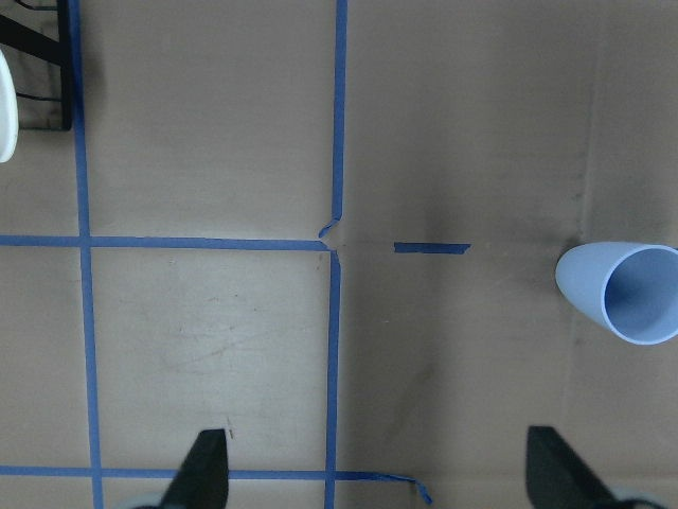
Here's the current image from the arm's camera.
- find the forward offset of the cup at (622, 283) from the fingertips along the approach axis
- Approx. 30.3 centimeters.
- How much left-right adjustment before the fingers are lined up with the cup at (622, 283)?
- 25.2 centimeters right.
